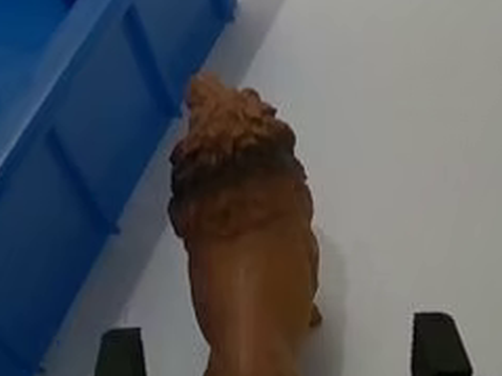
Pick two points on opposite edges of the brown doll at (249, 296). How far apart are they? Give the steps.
Actual span ~ 2.9 cm
Endpoints: (195, 304), (318, 288)
Span in pixels = sqrt((318 - 195)**2 + (304 - 288)**2) = 124 px
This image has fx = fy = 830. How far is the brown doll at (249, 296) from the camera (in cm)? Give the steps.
Distance from the camera = focal length * actual span / span in pixels = 830 * 2.9 / 124 = 19.4 cm
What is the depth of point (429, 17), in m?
0.293
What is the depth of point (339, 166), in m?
0.261
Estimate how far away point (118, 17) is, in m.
0.221
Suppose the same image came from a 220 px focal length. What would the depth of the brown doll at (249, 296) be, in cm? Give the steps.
Distance from the camera = focal length * actual span / span in pixels = 220 * 2.9 / 124 = 5.1 cm
